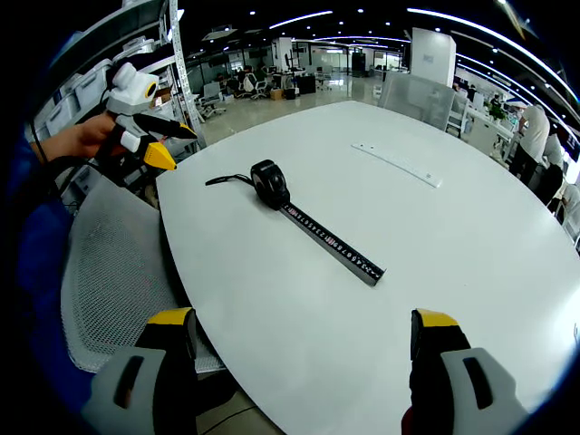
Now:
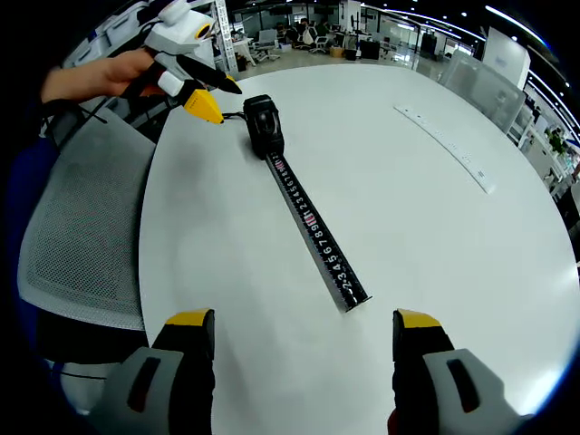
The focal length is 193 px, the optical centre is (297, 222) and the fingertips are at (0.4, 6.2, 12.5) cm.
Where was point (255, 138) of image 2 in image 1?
[265, 194]
